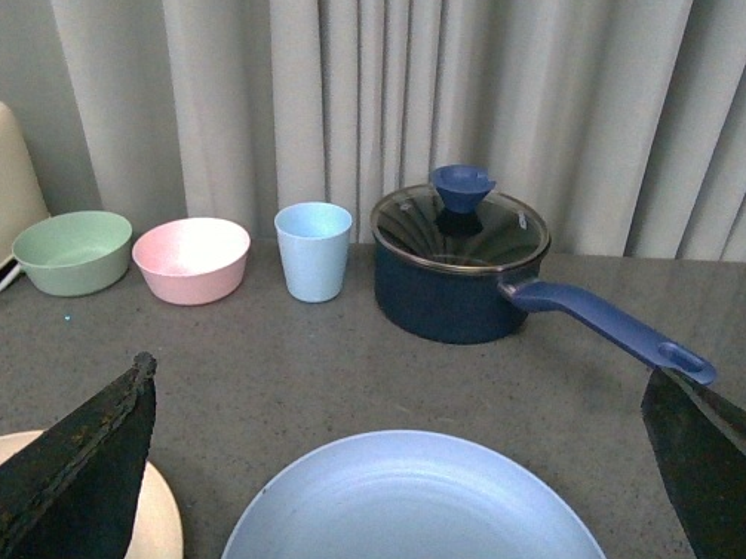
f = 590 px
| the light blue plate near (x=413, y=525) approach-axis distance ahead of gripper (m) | 0.163 |
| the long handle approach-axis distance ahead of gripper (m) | 0.266 |
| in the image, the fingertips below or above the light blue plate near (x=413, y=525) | above |
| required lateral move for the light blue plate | right |
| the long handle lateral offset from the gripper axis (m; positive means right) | +0.178 |
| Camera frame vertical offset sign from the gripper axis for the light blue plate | down |
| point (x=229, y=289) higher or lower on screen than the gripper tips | higher |
